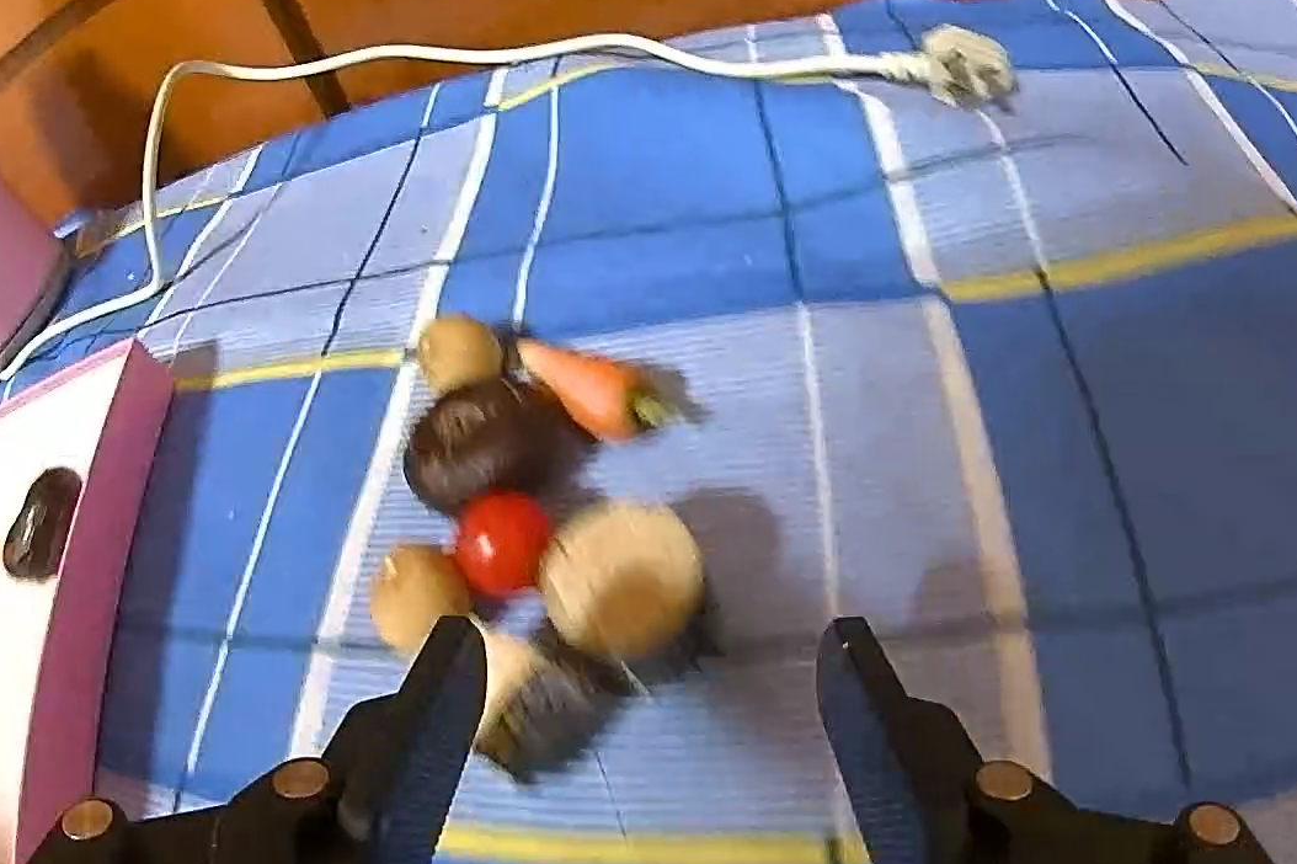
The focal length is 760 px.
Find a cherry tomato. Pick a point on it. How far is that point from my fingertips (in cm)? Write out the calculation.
Where the fingertips would meet: pixel (656, 638), depth ~ 12.9 cm
Cherry tomato: pixel (505, 528), depth ~ 17.4 cm
Forward = object depth - fingertip depth = 17.4 - 12.9 = 4.5 cm
Right of the fingertips ~ -3.5 cm
Down from the fingertips ~ -1.3 cm
Straight-line distance = sqrt(forward**2 + right**2 + down**2) = sqrt(4.5**2 + (-3.5)**2 + (-1.3)**2) = 5.8 cm
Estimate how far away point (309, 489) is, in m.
0.226
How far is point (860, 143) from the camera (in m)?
0.243
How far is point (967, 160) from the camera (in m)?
0.221
